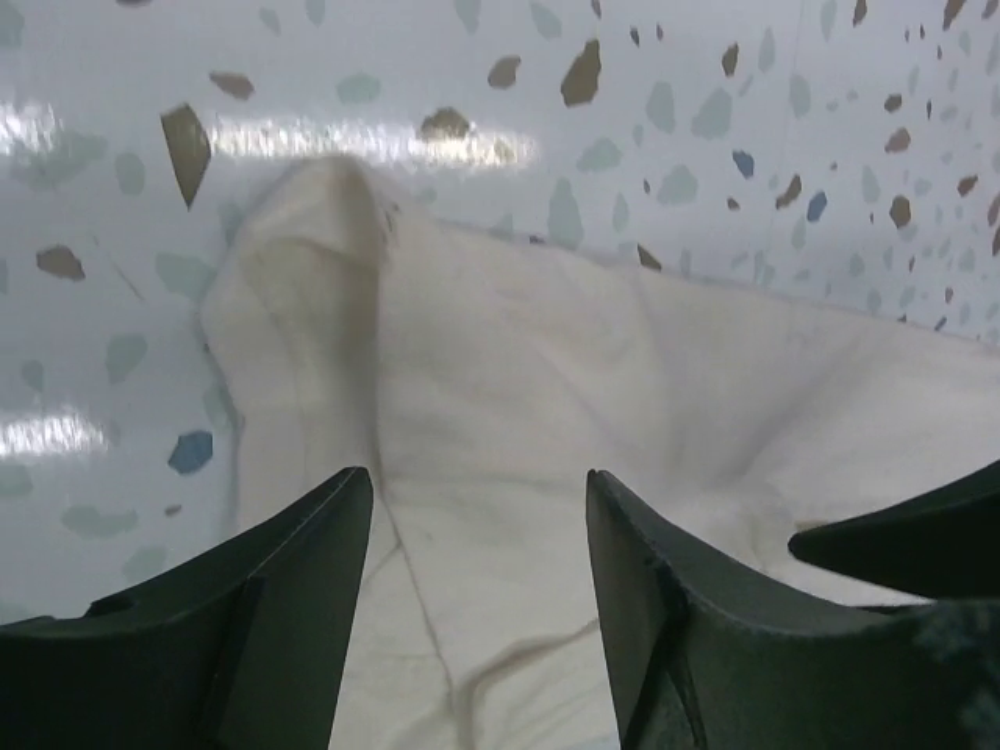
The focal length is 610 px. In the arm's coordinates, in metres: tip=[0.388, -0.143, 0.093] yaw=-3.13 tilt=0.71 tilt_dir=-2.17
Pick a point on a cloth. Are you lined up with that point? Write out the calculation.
Cloth: pixel (477, 367)
Spot straight below the gripper: (387, 395)
Offset right in the picture ≈ 0.031 m
Offset up in the picture ≈ 0.009 m
Picture right, in the arm's axes = (cos(yaw), sin(yaw)) = (cos(-3.13), sin(-3.13)) = (-1.000, -0.012)
Picture up, in the arm's axes = (-sin(yaw), cos(yaw)) = (0.012, -1.000)
Move = offset right × picture right + offset up × picture up = 0.031 × (-1.000, -0.012) + 0.009 × (0.012, -1.000) = (-0.031, -0.009) m
Target = tip + move = (0.388, -0.143) + (-0.031, -0.009) = (0.357, -0.152) m
Distance to move = √((-0.031)² + (-0.009)²) = 0.032 m
Lined up (within 0.02 m)? 0.032 ≥ 0.02, so no
